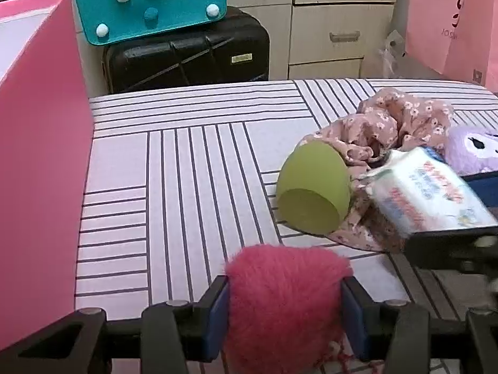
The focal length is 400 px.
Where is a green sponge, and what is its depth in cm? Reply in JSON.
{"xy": [313, 195], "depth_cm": 19.2}
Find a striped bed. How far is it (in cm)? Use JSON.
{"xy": [193, 163], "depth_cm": 24.6}
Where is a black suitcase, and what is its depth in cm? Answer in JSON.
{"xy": [188, 51], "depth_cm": 72.2}
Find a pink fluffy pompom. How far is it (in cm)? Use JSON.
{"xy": [286, 312], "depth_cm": 13.7}
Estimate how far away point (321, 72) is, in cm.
114.0
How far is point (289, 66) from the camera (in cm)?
108.9
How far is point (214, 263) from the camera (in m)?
0.192
